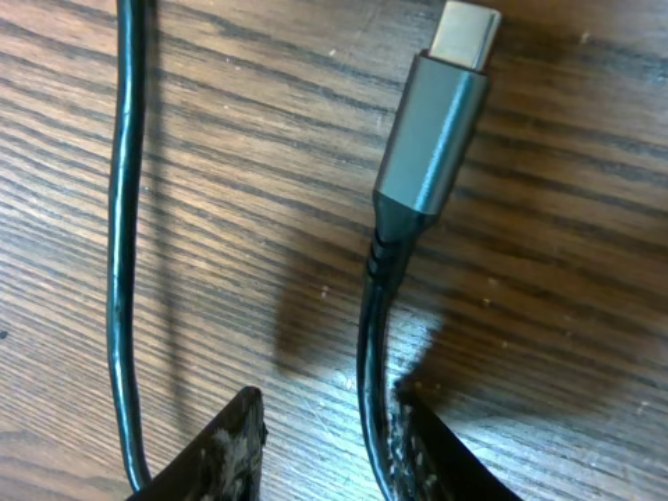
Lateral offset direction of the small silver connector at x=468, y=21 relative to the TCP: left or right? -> Right, judging by the image.
